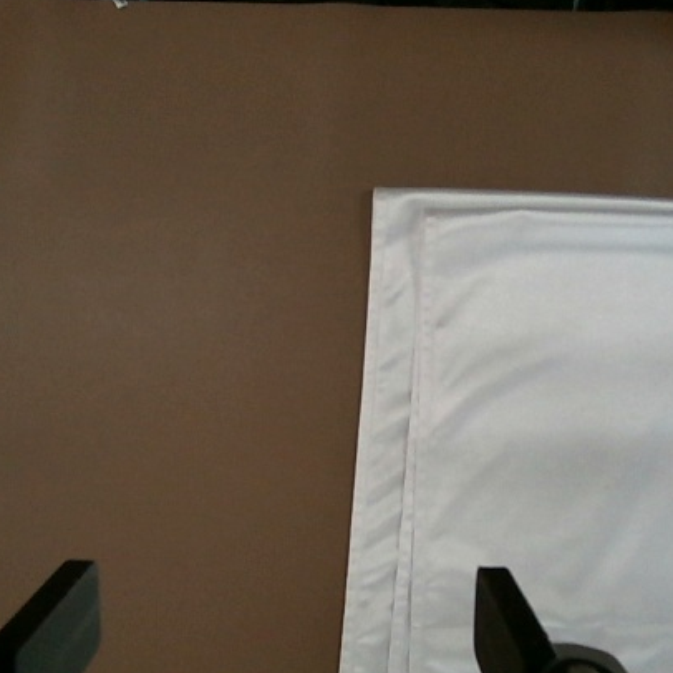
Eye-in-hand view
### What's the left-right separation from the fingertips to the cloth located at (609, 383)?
In the left-right direction, the cloth located at (609, 383) is displaced from the claw by 9.7 inches right.

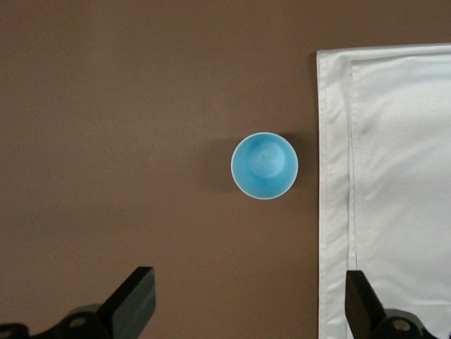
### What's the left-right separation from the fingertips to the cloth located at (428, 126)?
In the left-right direction, the cloth located at (428, 126) is displaced from the claw by 8.9 inches right.

